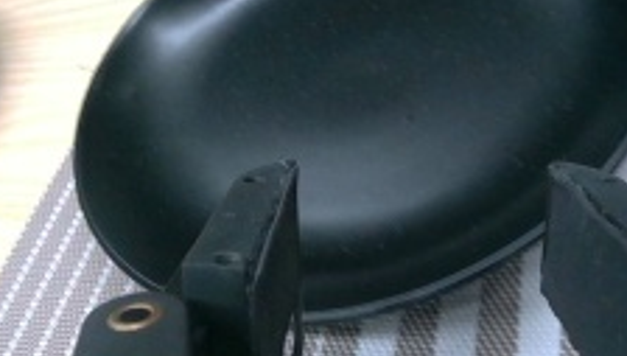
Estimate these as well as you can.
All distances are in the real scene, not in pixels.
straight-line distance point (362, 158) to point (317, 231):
3 cm
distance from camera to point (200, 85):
26 cm
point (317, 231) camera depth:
21 cm
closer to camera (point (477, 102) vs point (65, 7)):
point (477, 102)
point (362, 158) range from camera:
22 cm
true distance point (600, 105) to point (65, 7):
30 cm
